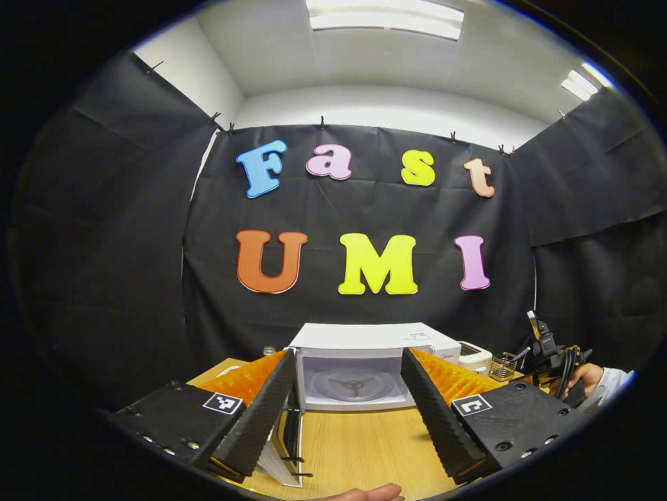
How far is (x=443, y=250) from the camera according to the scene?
891 millimetres

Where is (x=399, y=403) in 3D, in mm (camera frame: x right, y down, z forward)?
(154, 442, 417)

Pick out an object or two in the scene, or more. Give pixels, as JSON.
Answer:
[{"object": "turntable ring", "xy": [351, 385]}]

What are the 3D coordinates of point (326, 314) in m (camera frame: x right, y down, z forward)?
(-0.032, 0.288, 0.845)

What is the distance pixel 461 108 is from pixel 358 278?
1673 millimetres

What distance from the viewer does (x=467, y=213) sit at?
92.8cm

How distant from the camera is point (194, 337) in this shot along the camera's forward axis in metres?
0.758

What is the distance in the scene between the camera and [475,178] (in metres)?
0.970

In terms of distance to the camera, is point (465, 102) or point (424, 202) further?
point (465, 102)

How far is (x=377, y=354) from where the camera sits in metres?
0.419

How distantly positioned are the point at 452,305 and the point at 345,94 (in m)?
1.613

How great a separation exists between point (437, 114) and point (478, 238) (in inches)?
41.73

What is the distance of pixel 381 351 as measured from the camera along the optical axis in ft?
1.381

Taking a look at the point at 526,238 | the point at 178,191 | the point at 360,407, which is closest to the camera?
the point at 360,407

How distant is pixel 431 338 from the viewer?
19.05 inches

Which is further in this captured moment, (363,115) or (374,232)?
(363,115)

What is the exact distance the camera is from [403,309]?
0.843m

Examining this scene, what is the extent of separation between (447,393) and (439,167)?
1216 mm
